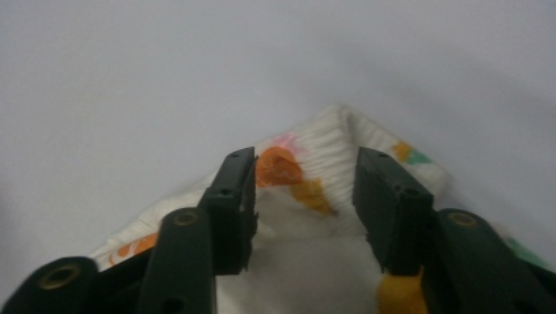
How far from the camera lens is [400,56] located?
0.14m

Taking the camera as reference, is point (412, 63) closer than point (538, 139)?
No

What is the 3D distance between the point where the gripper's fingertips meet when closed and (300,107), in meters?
0.04

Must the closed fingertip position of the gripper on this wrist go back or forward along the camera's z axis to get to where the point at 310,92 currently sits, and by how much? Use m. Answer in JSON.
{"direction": "forward", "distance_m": 0.029}

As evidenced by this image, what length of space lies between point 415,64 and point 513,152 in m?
0.06

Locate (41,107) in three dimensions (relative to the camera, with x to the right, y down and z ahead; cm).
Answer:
(-14.9, -3.1, 17.8)

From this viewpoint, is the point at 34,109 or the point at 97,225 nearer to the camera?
the point at 97,225

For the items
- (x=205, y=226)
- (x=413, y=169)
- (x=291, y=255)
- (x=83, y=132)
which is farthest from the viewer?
(x=83, y=132)

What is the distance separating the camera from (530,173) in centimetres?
11.2

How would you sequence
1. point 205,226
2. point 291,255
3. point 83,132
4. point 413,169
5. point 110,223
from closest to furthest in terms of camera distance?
point 205,226
point 291,255
point 413,169
point 110,223
point 83,132

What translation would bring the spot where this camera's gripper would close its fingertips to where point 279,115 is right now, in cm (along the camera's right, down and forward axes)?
(-0.8, -2.7, 2.9)

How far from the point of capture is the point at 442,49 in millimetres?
134

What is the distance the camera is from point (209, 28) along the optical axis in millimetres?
167

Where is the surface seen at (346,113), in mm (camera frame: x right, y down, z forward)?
(27, -17, 111)

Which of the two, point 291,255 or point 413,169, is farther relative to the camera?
point 413,169

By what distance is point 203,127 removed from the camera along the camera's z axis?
0.15 metres

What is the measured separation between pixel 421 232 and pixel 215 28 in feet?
0.50

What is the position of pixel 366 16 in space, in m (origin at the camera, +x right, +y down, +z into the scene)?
(0.046, -0.073, 0.148)

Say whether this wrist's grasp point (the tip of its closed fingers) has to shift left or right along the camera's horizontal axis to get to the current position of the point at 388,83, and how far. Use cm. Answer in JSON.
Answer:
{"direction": "right", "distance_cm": 4.4}

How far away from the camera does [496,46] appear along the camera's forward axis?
12.9 centimetres

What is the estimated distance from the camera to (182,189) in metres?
0.14

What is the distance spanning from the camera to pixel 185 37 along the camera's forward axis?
0.17 meters

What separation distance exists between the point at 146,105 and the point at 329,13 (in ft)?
0.37

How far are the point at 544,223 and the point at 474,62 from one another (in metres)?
0.07

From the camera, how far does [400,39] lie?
0.459 feet

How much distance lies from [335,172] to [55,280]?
8.1 cm

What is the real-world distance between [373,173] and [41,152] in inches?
7.39
